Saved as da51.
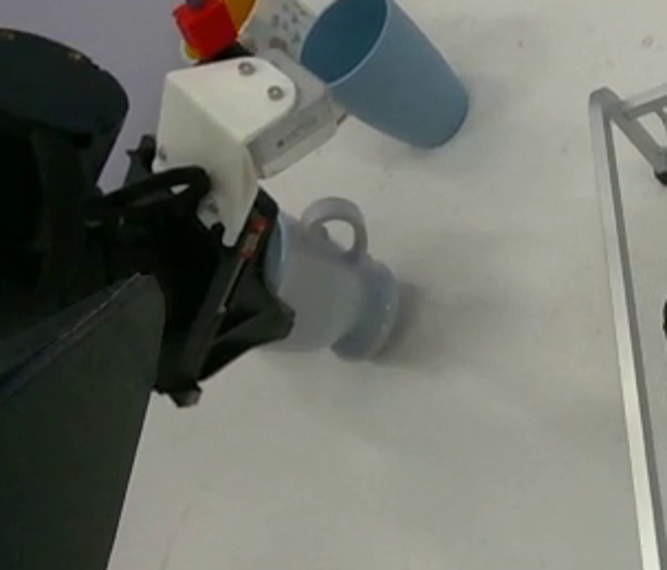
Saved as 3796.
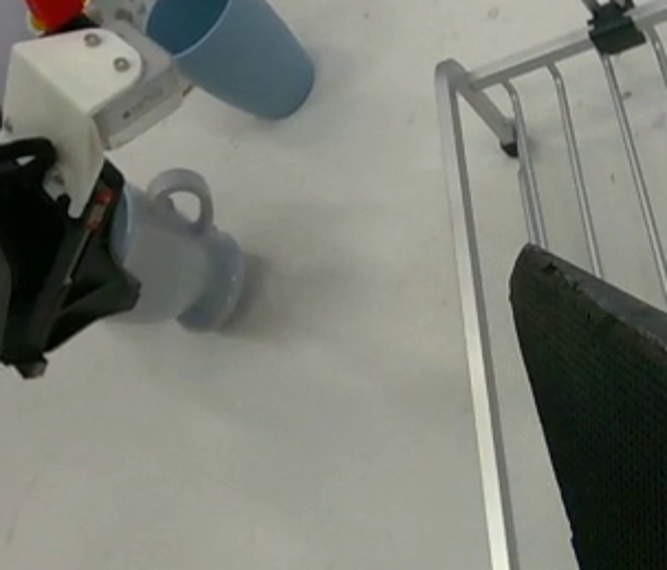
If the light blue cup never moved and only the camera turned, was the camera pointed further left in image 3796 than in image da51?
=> no
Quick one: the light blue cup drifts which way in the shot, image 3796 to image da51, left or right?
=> right
